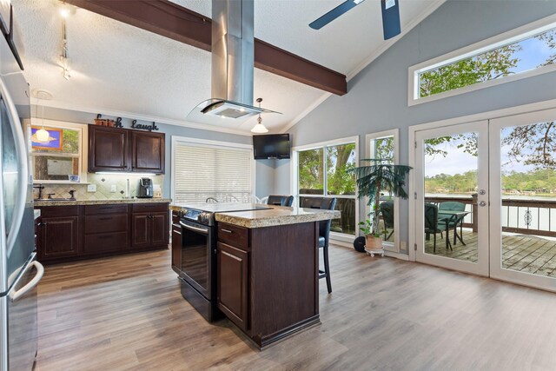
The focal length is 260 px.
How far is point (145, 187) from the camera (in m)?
4.71
